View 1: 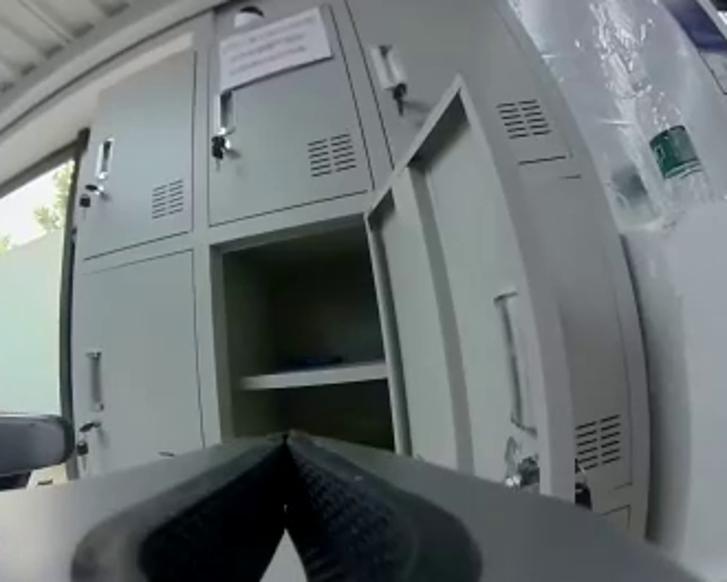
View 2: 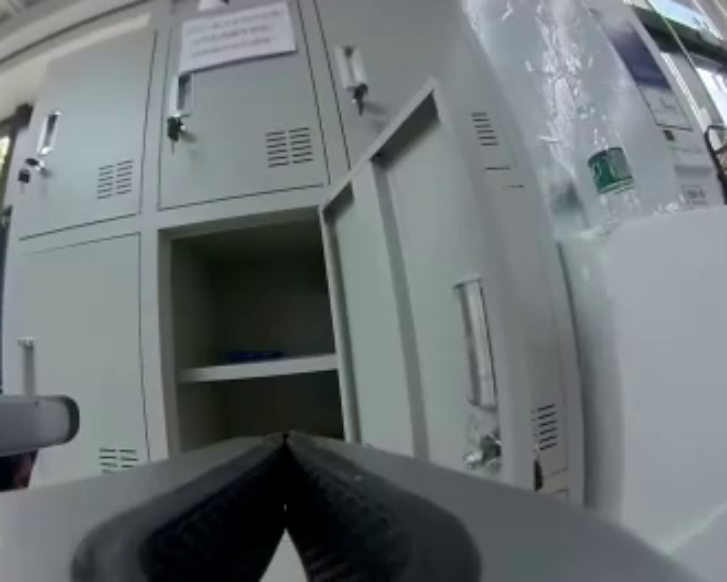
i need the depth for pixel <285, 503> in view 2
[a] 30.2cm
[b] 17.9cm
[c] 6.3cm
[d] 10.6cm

[d]

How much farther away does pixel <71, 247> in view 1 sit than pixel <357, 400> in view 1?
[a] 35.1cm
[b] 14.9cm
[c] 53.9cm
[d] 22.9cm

[c]

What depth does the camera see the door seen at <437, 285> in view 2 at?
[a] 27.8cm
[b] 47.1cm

[a]

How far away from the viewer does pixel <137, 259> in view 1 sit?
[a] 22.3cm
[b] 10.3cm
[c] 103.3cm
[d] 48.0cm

[d]

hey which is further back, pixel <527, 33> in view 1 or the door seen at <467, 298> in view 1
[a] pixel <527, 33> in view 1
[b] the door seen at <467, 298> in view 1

[a]

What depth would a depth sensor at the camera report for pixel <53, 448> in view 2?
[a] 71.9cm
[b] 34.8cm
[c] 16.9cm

[b]

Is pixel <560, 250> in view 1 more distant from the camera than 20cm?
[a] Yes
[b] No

[a]

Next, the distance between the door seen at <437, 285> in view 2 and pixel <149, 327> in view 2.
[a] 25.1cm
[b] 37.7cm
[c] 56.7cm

[b]

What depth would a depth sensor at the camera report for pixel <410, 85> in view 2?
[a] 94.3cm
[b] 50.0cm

[b]

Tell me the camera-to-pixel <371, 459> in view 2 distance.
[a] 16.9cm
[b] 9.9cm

[b]

